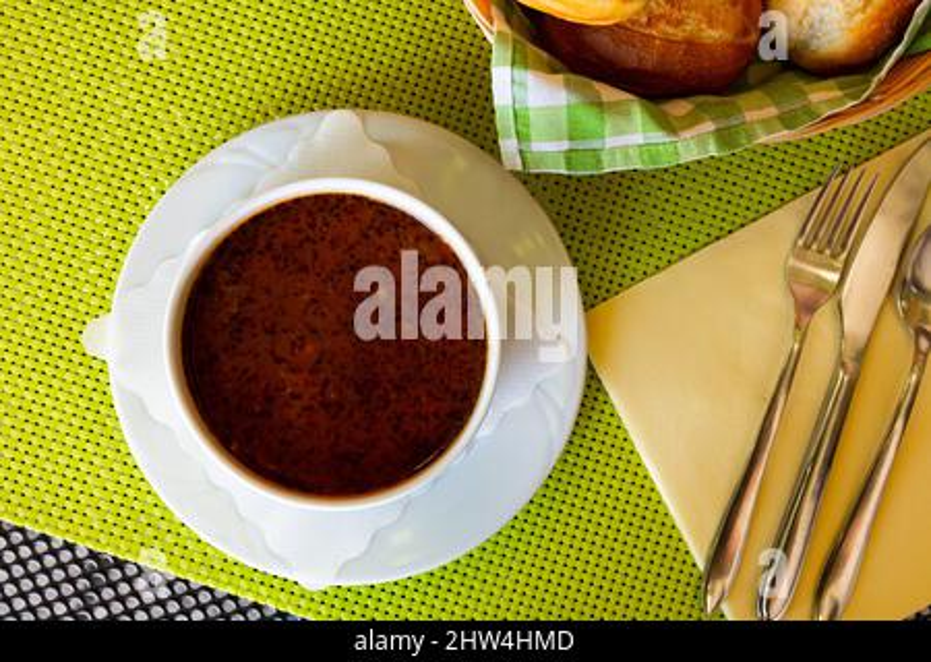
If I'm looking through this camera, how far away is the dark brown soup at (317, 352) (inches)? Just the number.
24.3

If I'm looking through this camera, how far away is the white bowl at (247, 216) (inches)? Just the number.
23.9

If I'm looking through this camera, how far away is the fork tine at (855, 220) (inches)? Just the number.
26.6

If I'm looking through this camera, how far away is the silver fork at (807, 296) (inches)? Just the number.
26.7

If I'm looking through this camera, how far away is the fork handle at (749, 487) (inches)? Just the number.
26.5

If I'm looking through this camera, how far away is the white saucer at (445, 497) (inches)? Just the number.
25.6

